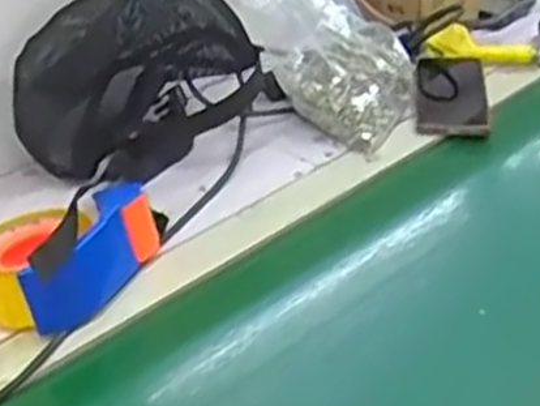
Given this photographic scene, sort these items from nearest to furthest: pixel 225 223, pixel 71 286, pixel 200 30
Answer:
pixel 71 286, pixel 225 223, pixel 200 30

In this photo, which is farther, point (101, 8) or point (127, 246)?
point (101, 8)

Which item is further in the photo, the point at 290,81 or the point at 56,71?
the point at 290,81

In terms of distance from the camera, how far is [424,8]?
3.652ft

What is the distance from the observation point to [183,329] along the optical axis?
2.691 feet

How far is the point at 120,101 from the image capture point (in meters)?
1.04

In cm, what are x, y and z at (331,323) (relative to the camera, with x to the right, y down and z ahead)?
(5.3, 10.2, 78.3)

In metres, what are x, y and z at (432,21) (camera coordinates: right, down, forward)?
(0.198, -0.221, 1.119)

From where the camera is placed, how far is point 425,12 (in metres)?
1.12

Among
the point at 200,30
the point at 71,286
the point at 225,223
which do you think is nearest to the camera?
the point at 71,286

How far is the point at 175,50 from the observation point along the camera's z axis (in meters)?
0.98

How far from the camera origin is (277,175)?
3.023 feet

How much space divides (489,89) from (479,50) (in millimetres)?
54

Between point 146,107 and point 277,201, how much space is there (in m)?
0.23

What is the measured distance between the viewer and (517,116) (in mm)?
1112

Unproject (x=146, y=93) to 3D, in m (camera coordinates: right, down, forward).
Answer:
(-0.138, -0.122, 1.029)

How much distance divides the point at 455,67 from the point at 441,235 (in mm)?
352

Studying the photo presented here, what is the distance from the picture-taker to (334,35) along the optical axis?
0.98 m

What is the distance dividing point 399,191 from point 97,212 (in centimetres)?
33.0

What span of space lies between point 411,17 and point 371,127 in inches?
9.40

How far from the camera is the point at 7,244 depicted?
2.466ft

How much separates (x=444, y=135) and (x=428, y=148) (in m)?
0.02
